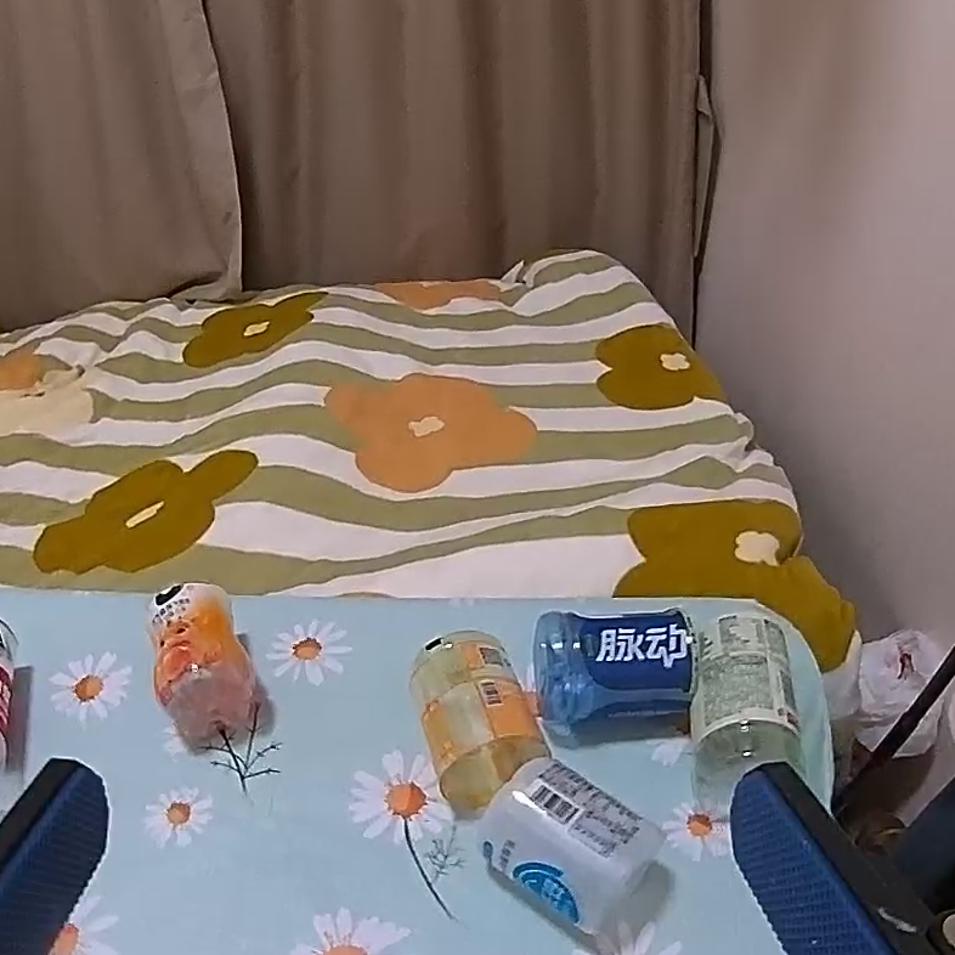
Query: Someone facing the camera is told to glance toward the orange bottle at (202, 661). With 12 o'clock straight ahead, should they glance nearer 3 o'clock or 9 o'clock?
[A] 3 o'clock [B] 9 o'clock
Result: A
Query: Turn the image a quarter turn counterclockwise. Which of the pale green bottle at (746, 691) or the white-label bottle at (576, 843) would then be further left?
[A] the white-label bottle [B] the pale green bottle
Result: B
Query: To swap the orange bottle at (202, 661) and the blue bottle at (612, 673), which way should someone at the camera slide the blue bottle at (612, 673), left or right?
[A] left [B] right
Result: A
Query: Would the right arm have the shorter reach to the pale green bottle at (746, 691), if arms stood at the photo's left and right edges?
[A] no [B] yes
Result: B
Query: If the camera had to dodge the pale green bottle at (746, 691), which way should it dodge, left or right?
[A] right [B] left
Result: B
